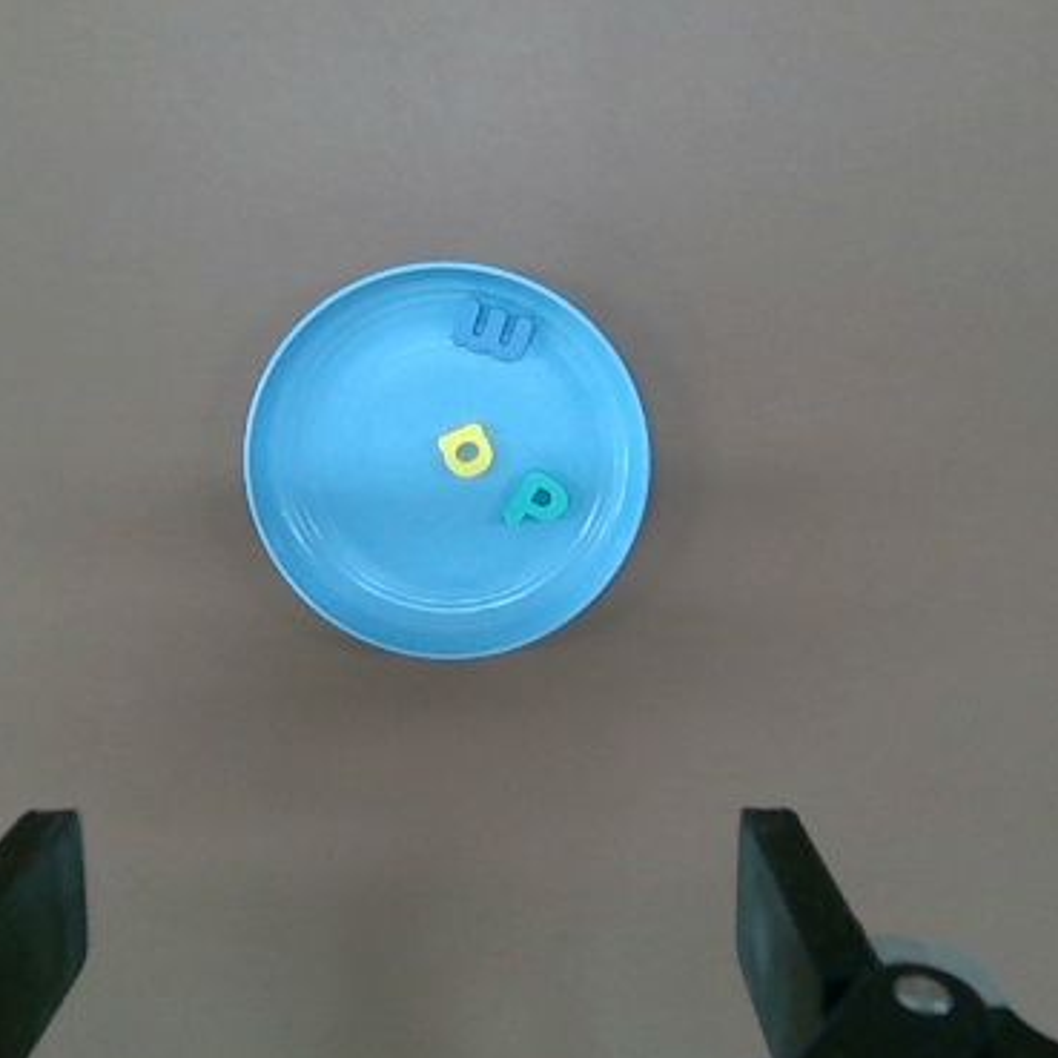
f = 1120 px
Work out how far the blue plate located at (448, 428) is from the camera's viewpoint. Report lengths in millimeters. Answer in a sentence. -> Along the camera's viewing axis, the blue plate located at (448, 428) is 561 millimeters out.
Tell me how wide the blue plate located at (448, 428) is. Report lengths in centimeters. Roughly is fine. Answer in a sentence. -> The real width of the blue plate located at (448, 428) is roughly 20 centimeters.
